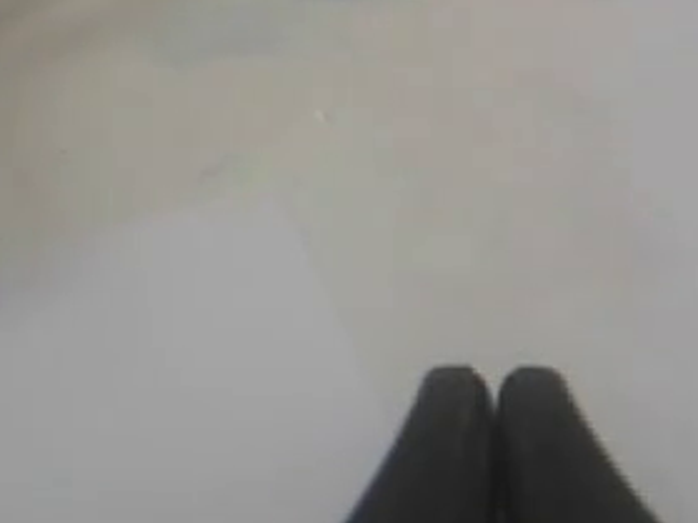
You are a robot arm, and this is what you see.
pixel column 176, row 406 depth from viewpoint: 32.9 cm
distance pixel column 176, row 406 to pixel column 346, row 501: 5.6 cm
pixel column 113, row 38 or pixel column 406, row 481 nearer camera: Pixel column 406, row 481
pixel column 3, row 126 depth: 43.6 cm
